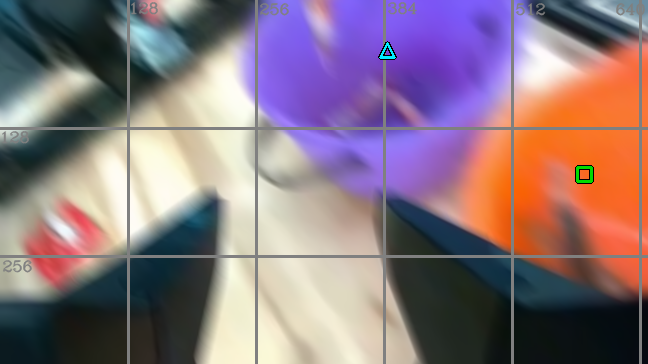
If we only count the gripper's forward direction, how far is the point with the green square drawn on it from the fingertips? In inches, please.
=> Approx. 4.9 inches.
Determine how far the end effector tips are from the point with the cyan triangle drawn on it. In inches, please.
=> Roughly 11.7 inches.
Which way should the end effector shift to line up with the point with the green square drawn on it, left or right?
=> My answer: right.
